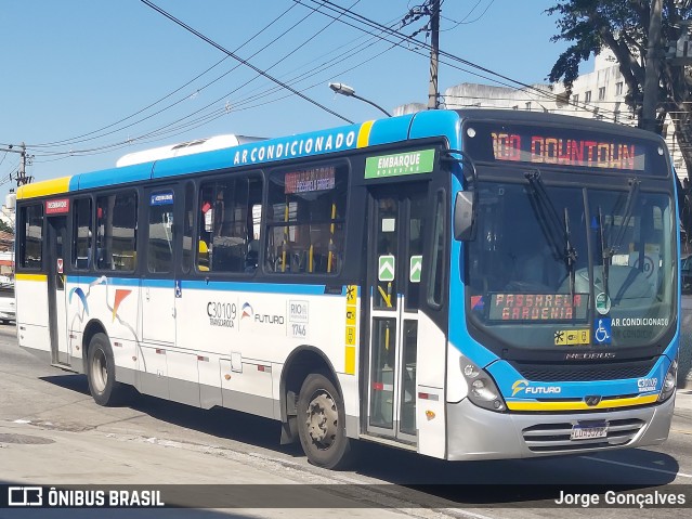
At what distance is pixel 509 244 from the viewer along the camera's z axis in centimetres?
877

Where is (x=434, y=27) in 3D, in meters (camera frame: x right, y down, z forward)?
(2.44, -6.37, 27.90)

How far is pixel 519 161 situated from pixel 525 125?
1.31 feet

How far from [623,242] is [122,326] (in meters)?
7.94

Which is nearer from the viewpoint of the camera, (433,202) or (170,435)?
(433,202)

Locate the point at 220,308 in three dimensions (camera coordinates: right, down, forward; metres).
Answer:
(-1.51, 0.58, 12.17)

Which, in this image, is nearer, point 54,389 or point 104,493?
point 104,493

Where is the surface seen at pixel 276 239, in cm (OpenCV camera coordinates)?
(-77, -22, 1123)

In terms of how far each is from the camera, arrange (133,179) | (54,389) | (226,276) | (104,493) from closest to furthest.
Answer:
1. (104,493)
2. (226,276)
3. (133,179)
4. (54,389)

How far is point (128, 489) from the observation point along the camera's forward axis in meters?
8.62

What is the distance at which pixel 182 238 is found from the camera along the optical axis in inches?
513

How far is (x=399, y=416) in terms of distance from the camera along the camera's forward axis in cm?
932

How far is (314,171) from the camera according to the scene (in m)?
10.7

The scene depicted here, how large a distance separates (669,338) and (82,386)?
455 inches

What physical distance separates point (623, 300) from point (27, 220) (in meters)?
12.0

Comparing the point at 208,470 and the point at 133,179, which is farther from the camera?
the point at 133,179

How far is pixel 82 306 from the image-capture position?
15.8 meters

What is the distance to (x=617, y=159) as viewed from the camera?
9.51 metres

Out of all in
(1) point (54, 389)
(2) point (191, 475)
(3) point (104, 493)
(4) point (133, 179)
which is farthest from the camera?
(1) point (54, 389)

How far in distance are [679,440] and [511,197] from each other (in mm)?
5686

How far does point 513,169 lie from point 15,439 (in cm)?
656

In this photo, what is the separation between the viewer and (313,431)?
35.0 ft

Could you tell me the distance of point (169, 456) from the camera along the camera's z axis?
11.2 metres
